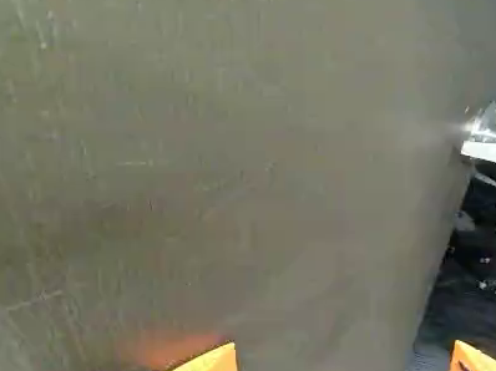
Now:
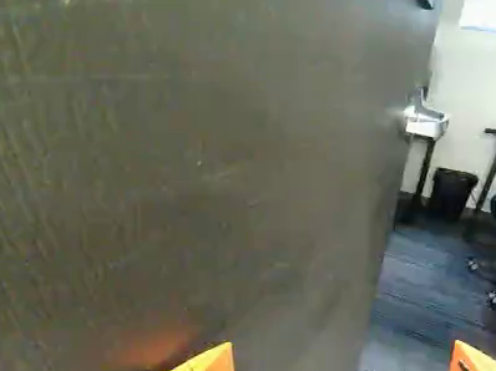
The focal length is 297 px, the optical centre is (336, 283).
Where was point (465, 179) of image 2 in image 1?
hidden
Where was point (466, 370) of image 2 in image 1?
on the gripper
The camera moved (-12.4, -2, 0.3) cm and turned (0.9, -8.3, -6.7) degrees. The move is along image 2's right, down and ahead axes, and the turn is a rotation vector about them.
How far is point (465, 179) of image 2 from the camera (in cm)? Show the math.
Same point in image 1: hidden, so can't triangulate
Depth ≈ 260.0 cm
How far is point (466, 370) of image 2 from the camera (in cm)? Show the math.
Same point in image 1: it moves with the camera, so can't triangulate
Depth ≈ 15.9 cm
